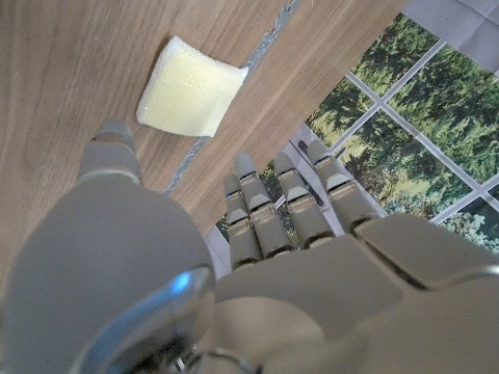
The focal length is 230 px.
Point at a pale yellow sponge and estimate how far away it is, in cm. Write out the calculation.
Location: (194, 83)
Edge pixels: (172, 132), (206, 56)
Apparent span = sqrt((206 - 172)^2 + (132 - 56)^2) = 83 px
Actual span ≈ 7.8 cm
Depth = focal length * actual span / apparent span = 230 * 7.8 / 83 = 21.6 cm
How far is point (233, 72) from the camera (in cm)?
24.0
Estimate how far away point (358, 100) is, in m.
0.43
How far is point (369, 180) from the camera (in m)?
0.42
